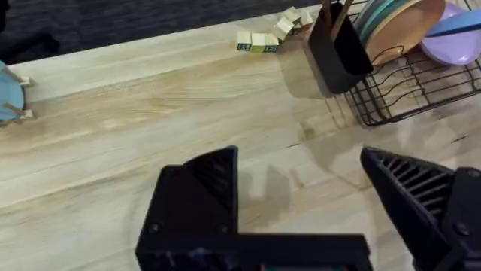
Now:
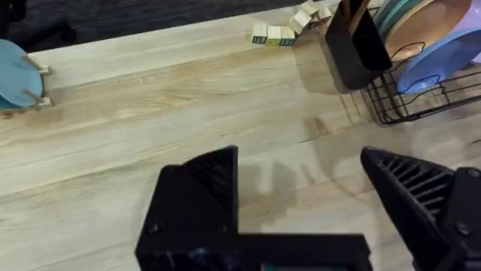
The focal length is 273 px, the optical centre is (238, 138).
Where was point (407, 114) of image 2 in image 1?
[390, 115]
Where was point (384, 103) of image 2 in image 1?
[367, 106]
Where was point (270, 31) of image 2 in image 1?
[254, 38]
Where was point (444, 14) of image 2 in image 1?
[421, 19]
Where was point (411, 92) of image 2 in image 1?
[393, 95]
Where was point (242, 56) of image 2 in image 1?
[227, 64]
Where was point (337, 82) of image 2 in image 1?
[321, 87]
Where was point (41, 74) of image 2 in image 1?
[22, 87]
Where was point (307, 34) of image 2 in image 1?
[290, 40]
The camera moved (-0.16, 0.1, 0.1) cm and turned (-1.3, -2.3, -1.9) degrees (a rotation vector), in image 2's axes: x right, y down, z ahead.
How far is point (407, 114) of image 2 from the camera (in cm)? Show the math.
Same point in image 1: (390, 115)
Lens distortion: small
Corrected for the turn = (390, 115) rotated by (1.3, 2.3, 1.9) degrees = (406, 113)
Parallax in x = 406 − 407 = -1 px, too small to triangulate
Depth ≈ 61.7 cm
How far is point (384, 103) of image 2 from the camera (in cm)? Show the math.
Same point in image 1: (367, 106)
Lens distortion: small
Corrected for the turn = (367, 106) rotated by (1.3, 2.3, 1.9) degrees = (382, 104)
Parallax in x = 382 − 384 = -2 px, too small to triangulate
Depth ≈ 61.9 cm
